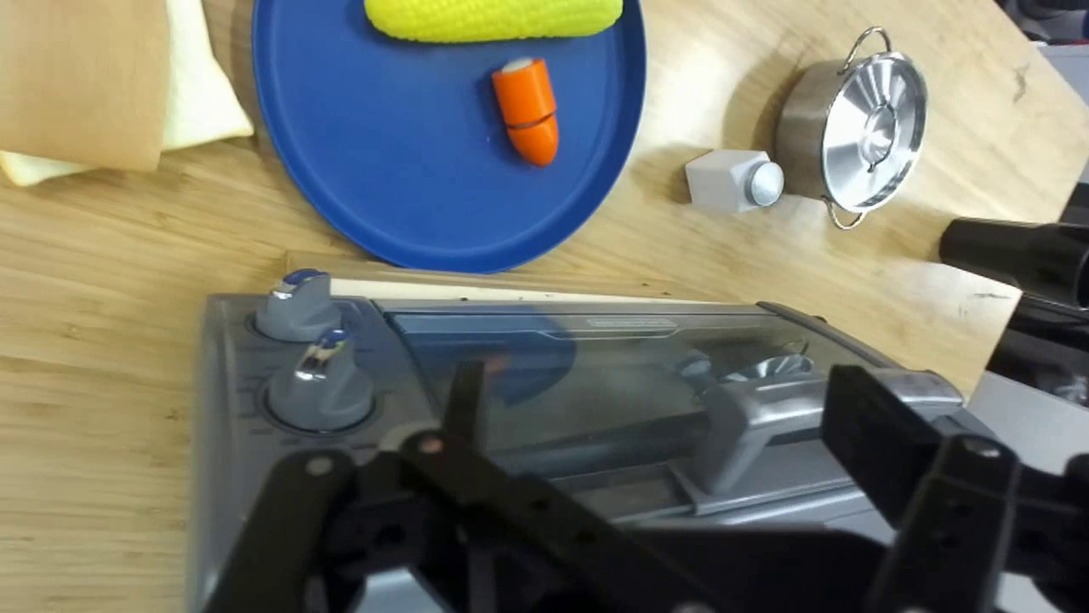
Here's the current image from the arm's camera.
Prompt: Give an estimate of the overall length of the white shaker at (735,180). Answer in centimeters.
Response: 7.0cm

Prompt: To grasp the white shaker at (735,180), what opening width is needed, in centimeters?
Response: 4.5cm

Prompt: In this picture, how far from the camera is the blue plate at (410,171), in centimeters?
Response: 38.1cm

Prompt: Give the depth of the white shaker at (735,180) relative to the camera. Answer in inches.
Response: 17.3in

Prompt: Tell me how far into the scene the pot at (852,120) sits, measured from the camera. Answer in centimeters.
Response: 47.5cm

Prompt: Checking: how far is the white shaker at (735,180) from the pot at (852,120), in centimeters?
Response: 11.8cm

